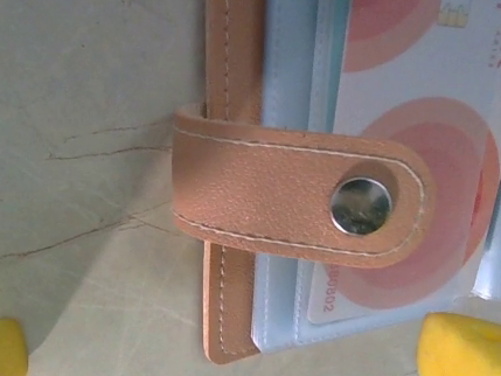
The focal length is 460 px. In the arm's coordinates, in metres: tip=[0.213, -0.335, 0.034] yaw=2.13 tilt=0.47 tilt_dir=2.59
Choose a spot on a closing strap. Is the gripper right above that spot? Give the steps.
Closing strap: pixel (258, 187)
Going straight down, the gripper lands at: (198, 310)
Offset right in the image ≈ 0.003 m
Offset up in the image ≈ 0.035 m
Image right, in the arm's axes = (cos(yaw), sin(yaw)) = (cos(2.13), sin(2.13)) = (-0.531, 0.848)
Image up, in the arm's axes = (-sin(yaw), cos(yaw)) = (-0.848, -0.531)
Move = offset right × image right + offset up × image up = 0.003 × (-0.531, 0.848) + 0.035 × (-0.848, -0.531) = (-0.031, -0.016) m
New position = tip + move = (0.213, -0.335) + (-0.031, -0.016) = (0.182, -0.351) m
Distance to move = √((-0.031)² + (-0.016)²) = 0.035 m
Lined up (within 0.02 m)? 0.035 ≥ 0.02, so no
